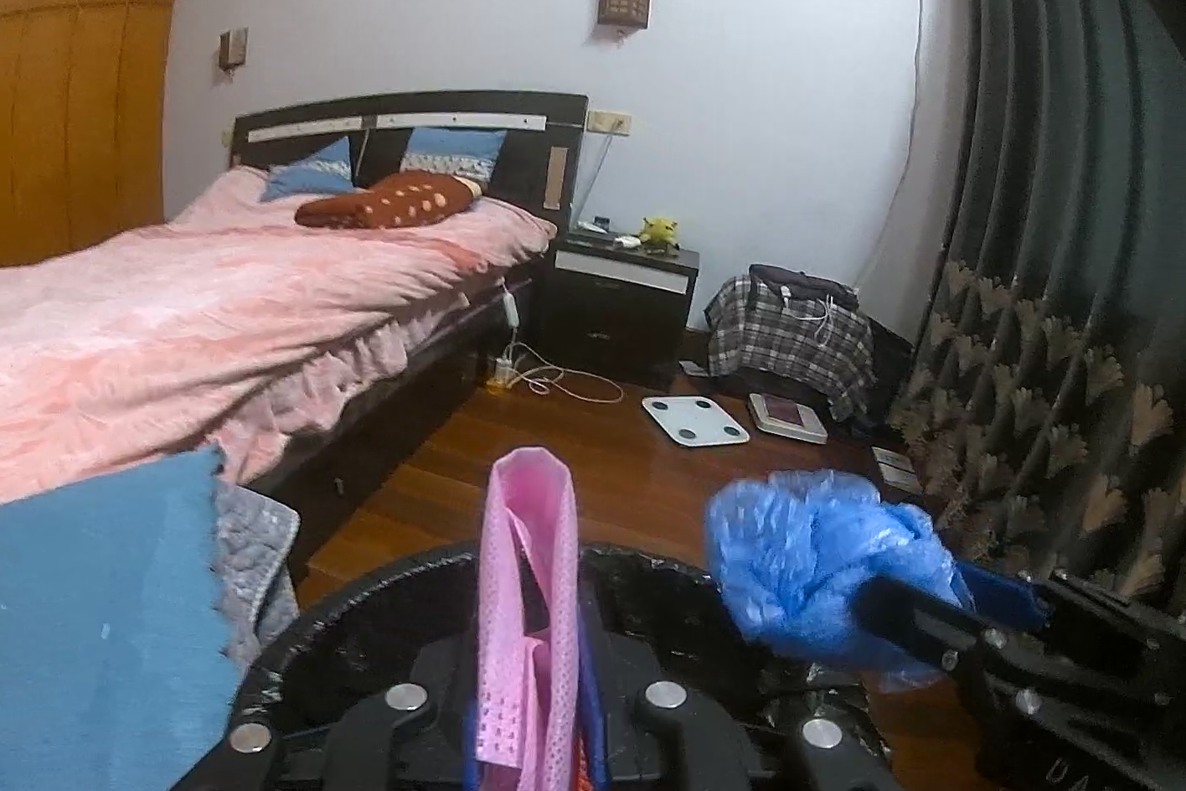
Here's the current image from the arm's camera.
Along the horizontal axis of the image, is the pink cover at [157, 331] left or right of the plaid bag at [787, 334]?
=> Left.
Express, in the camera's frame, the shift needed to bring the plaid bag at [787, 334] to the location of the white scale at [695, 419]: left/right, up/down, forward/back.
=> Left by 37.4 centimeters, down by 31.2 centimeters, back by 1.5 centimeters.
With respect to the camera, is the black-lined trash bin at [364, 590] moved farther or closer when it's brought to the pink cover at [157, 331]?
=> Farther.
